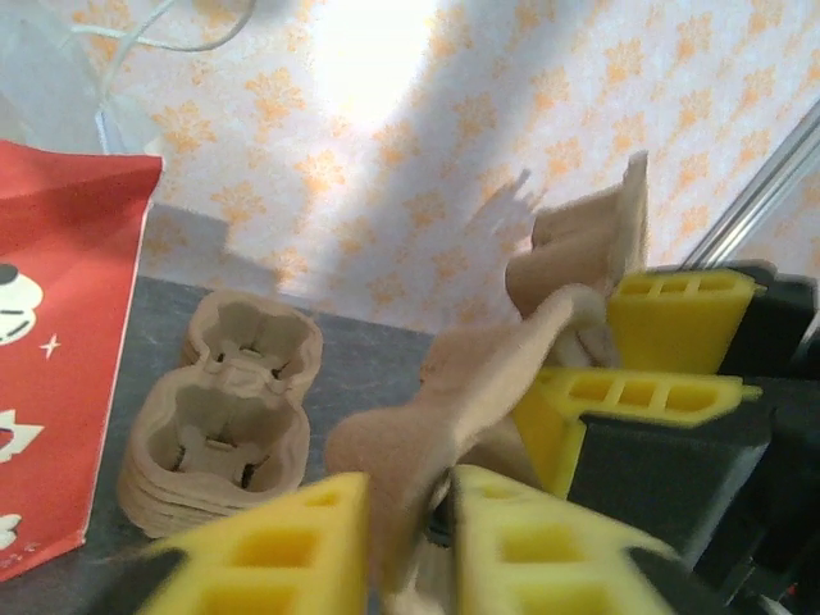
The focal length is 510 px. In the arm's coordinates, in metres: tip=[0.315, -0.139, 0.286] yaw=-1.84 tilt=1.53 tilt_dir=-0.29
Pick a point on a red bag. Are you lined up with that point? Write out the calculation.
Red bag: at (58, 359)
Where the gripper would land if it went straight down: (410, 495)
Gap right in the image ≈ -0.113 m
Gap up in the image ≈ 0.107 m
Image right, in the arm's axes = (cos(yaw), sin(yaw)) = (cos(-1.84), sin(-1.84)) = (-0.266, -0.964)
Image up, in the arm's axes = (-sin(yaw), cos(yaw)) = (0.964, -0.266)
Move = gap right * image right + gap up * image up = -0.113 * (-0.266, -0.964) + 0.107 * (0.964, -0.266) = (0.133, 0.080) m
Goal = tip + move = (0.315, -0.139) + (0.133, 0.080) = (0.448, -0.059) m
Length of the move = sqrt(0.133^2 + 0.080^2) = 0.155 m
Lined up (within 0.02 m)? 0.155 >= 0.02, so no
